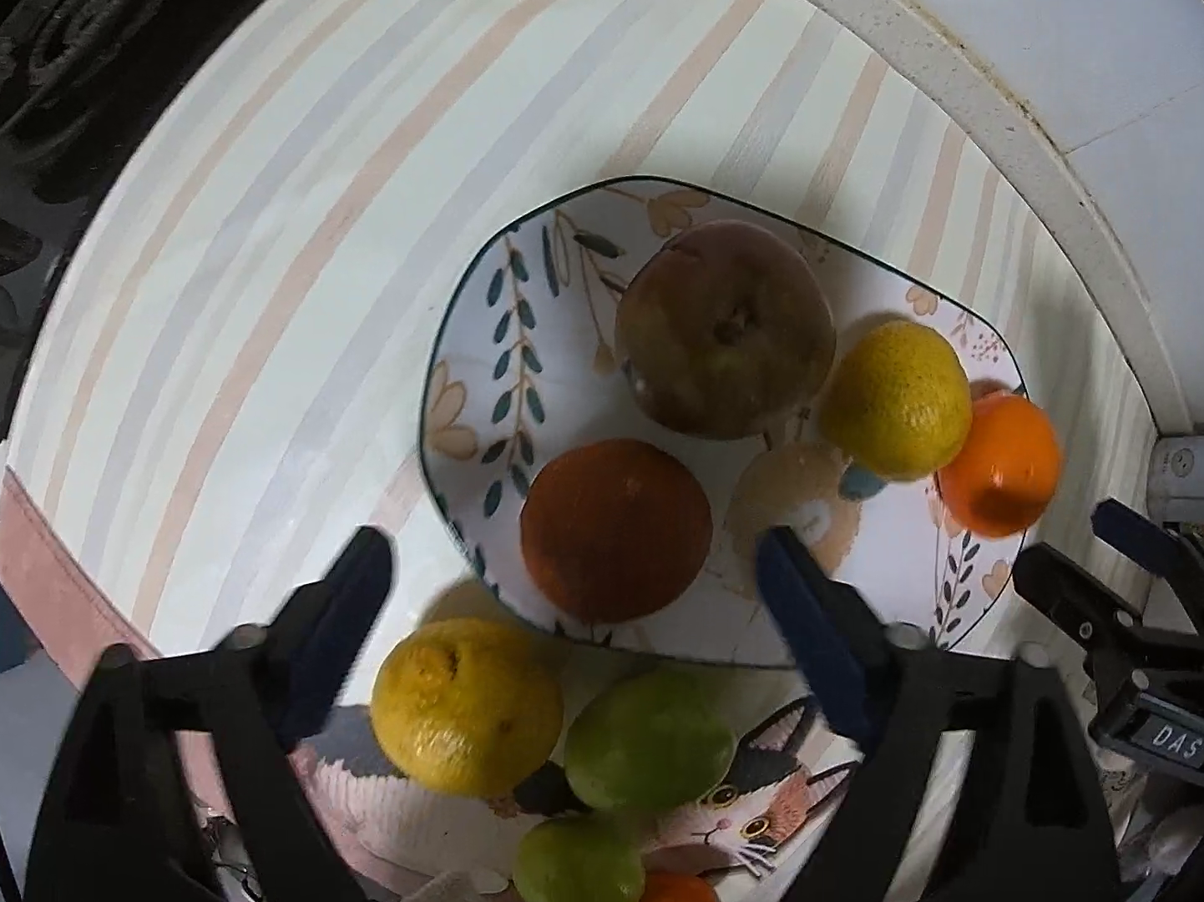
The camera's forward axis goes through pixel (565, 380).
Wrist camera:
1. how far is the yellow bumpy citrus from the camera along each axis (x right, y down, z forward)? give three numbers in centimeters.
(10.3, 0.4, 13.8)
